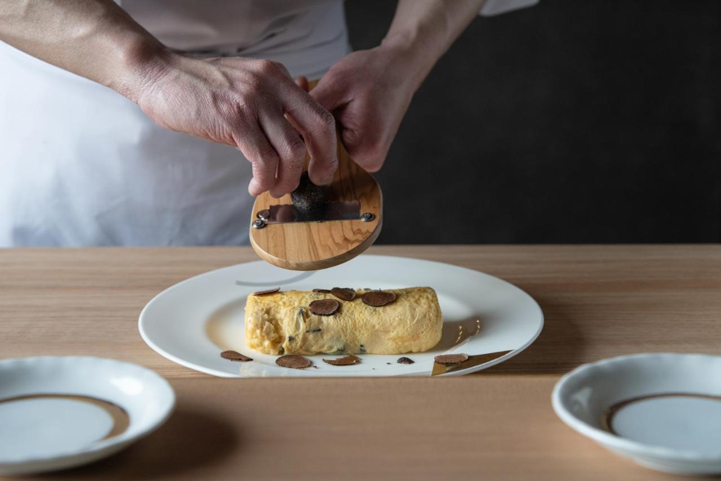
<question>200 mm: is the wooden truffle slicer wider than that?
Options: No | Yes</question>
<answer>No</answer>
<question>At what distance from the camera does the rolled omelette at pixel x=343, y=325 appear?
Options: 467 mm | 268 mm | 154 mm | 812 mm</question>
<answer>812 mm</answer>
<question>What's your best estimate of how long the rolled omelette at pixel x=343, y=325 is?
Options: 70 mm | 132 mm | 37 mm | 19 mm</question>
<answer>132 mm</answer>
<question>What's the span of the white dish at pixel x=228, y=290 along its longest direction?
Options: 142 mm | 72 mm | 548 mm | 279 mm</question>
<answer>279 mm</answer>
